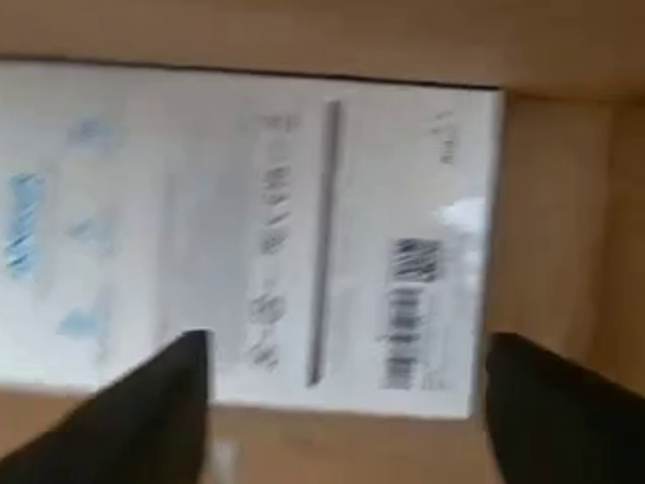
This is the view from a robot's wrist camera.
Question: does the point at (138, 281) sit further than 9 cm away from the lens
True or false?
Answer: true

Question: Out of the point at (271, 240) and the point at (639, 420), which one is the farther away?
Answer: the point at (271, 240)

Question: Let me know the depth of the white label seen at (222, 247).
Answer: 18.3 cm

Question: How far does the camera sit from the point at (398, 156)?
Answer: 17.8 cm

